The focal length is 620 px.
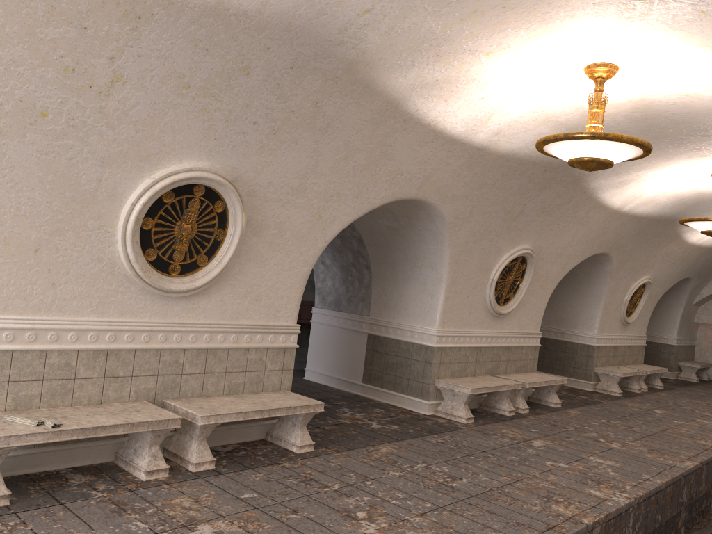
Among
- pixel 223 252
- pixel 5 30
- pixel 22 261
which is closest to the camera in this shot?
pixel 5 30

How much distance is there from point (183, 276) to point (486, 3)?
3.45 m

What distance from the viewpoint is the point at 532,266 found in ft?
33.3

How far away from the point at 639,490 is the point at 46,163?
6278mm

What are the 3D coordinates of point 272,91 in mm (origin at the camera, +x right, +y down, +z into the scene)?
(-696, -1470, 5164)

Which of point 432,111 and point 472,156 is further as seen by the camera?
point 472,156

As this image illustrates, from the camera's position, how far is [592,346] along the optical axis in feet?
43.6

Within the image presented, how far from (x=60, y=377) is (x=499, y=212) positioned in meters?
5.97

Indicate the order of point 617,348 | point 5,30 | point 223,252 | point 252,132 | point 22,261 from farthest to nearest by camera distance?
1. point 617,348
2. point 223,252
3. point 252,132
4. point 22,261
5. point 5,30

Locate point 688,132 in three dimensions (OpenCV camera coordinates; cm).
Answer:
(396, -160, 734)

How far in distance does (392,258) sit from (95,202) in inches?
201

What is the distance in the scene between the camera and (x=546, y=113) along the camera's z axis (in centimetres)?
677

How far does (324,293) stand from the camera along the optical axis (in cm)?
1041

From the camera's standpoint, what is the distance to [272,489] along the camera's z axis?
16.7 ft

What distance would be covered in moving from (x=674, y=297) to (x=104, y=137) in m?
17.0

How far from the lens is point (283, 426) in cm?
644

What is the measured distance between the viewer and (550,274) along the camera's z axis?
428 inches

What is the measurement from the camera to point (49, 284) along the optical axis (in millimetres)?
4828

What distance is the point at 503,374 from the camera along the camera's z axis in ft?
33.9

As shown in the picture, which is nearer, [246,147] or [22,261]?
[22,261]

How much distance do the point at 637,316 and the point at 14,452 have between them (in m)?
13.9

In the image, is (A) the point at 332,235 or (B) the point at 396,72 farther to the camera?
(A) the point at 332,235

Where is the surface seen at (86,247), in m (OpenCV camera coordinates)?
(-2.17, -0.16, 4.97)
